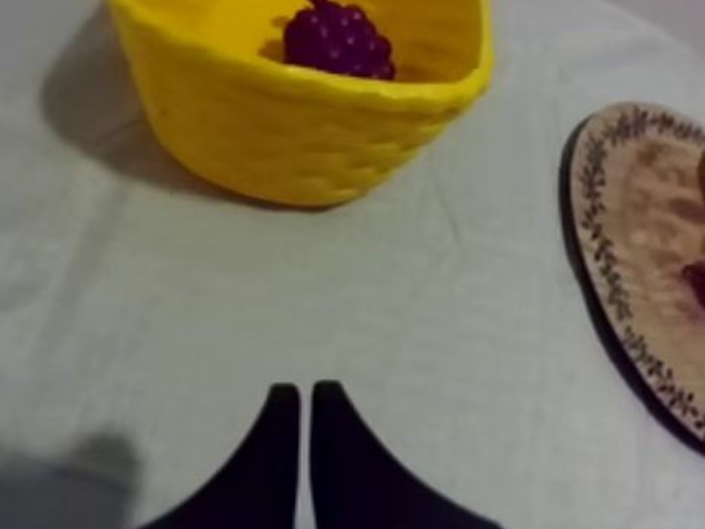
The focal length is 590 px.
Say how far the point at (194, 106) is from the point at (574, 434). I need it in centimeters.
About 25.9 centimeters, straight-line.
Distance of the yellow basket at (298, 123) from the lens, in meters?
0.257 meters or so.
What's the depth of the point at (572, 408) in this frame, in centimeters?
About 30.6 centimeters from the camera.
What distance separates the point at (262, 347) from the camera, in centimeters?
28.5 centimeters from the camera.
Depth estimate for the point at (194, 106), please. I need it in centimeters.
26.2 centimeters or so.
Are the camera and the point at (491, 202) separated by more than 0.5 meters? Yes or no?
No.
